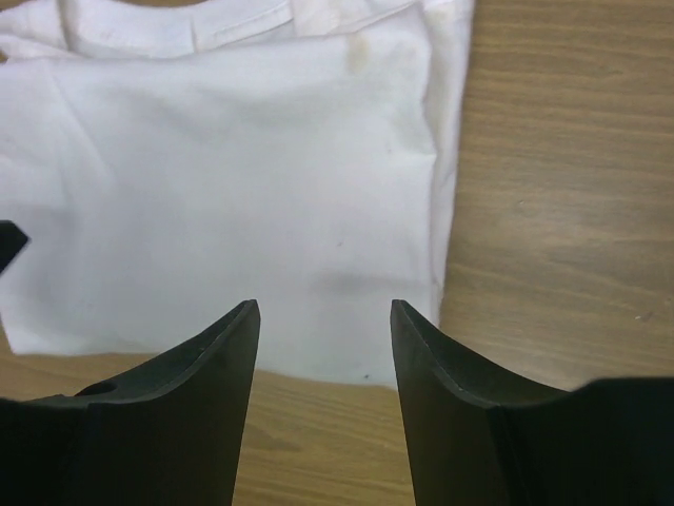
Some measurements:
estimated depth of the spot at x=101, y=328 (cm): 24.8
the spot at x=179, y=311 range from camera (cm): 23.8
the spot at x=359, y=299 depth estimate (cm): 20.9
